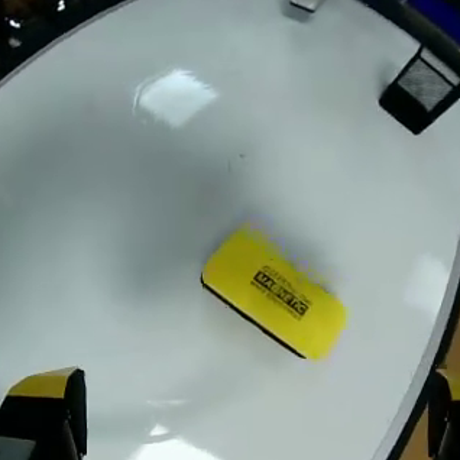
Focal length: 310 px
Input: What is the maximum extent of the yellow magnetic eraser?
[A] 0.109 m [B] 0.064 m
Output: [A] 0.109 m
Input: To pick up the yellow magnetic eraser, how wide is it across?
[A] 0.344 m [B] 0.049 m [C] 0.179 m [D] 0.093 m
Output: [B] 0.049 m
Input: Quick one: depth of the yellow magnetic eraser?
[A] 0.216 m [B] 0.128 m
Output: [A] 0.216 m
